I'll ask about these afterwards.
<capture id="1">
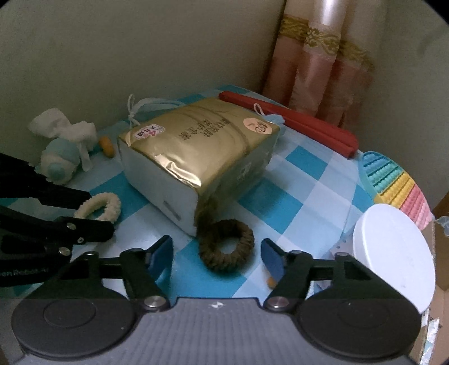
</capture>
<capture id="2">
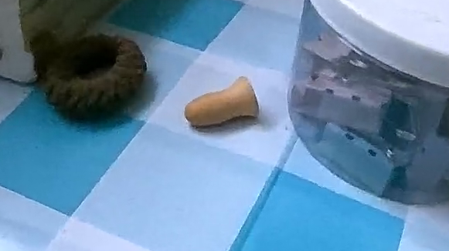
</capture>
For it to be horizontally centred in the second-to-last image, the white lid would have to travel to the left.
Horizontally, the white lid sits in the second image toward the right.
